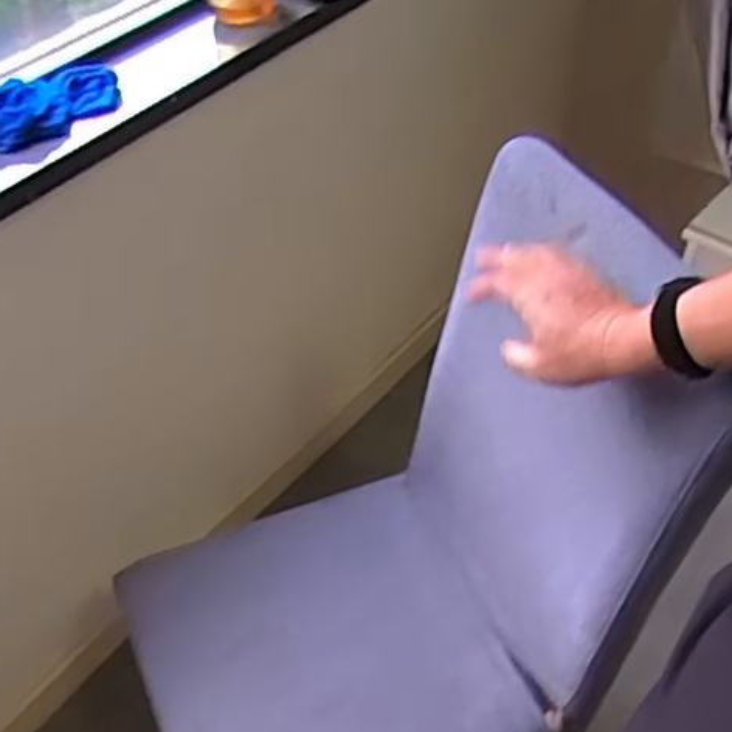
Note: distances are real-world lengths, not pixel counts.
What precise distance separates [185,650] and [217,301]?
2.022 ft

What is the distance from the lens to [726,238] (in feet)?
5.14

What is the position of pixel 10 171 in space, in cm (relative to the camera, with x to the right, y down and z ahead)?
(-41.7, -22.8, 104.7)

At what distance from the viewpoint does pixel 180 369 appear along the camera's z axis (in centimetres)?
153.0

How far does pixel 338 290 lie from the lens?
1.80m

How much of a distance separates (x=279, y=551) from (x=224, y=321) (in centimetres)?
50.6

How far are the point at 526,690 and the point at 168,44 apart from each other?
3.240 ft

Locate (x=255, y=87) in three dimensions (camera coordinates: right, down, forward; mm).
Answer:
(-154, -385, 1252)

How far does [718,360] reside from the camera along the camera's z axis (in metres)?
0.66

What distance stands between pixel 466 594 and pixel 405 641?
95 millimetres

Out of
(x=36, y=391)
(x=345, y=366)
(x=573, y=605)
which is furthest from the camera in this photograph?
(x=345, y=366)

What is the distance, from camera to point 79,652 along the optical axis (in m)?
1.50

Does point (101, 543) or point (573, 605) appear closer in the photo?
point (573, 605)

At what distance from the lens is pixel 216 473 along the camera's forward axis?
173.9 cm

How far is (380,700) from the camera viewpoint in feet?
3.46

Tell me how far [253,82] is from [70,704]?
104.2 cm

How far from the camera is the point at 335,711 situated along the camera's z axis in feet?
3.45

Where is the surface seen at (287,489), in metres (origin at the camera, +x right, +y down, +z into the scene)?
(-0.174, 0.274, 1.975)

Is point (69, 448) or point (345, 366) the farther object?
point (345, 366)

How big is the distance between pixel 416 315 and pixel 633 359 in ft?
4.44

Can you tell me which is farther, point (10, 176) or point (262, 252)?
point (262, 252)

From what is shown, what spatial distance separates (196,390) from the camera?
1.59 metres

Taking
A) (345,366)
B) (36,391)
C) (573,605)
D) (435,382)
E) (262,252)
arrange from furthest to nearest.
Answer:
(345,366) → (262,252) → (36,391) → (435,382) → (573,605)
